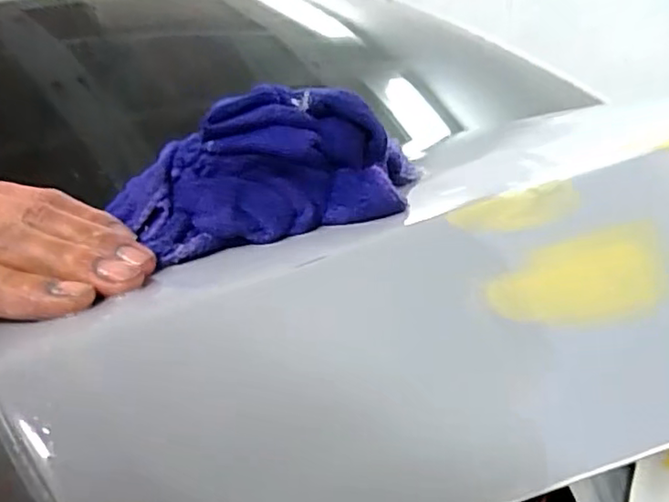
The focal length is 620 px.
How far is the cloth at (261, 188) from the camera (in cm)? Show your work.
Edge pixels: (107, 212), (399, 146)
True size ~ 12.3 cm
Apparent size = sqrt((399 - 107)**2 + (212 - 146)**2) = 299 px
Depth = focal length * true size / apparent size = 620 * 12.3 / 299 = 25.5 cm
